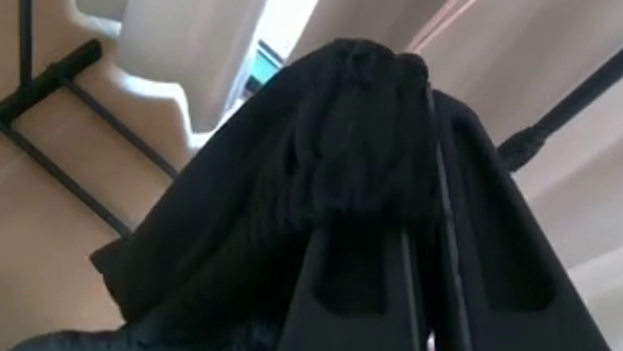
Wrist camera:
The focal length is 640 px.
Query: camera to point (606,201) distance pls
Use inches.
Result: 36.8 in.
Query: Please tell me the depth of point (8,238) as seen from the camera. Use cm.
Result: 127.4 cm.
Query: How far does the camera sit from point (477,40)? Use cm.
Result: 87.3 cm.
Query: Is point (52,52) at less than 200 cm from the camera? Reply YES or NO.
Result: YES.
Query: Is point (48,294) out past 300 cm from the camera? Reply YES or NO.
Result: NO.
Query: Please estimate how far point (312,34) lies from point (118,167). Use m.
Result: 0.595 m.
